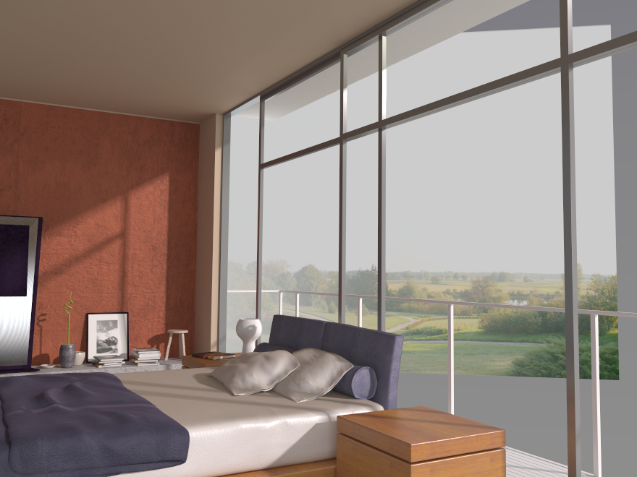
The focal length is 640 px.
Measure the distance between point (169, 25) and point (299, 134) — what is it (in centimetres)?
2013

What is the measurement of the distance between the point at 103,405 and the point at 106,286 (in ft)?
13.8

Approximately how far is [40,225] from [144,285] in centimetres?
140

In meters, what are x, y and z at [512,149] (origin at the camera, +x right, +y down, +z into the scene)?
(7.11, -3.27, 23.33)

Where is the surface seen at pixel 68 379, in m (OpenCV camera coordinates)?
(-1.59, 0.90, 4.11)

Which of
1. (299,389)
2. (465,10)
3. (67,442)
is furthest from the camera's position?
(465,10)

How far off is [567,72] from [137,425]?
272cm

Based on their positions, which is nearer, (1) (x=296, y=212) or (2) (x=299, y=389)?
(2) (x=299, y=389)

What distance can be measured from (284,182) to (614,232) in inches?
477

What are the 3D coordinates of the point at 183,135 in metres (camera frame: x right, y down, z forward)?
(-1.67, -1.27, 7.91)

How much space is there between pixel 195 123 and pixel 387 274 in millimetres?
16681

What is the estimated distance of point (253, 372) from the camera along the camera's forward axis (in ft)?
13.1

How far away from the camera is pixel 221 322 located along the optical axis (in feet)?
24.3

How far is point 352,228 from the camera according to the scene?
24243 millimetres

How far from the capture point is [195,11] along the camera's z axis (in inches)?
180

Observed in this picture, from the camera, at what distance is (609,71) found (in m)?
22.9

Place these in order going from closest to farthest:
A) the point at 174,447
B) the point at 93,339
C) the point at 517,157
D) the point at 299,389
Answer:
the point at 174,447
the point at 299,389
the point at 93,339
the point at 517,157

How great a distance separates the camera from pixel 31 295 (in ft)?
21.7

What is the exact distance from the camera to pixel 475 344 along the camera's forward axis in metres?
23.2

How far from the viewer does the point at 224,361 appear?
5.33 metres

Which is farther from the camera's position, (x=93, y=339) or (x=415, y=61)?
(x=415, y=61)

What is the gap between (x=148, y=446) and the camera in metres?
2.92
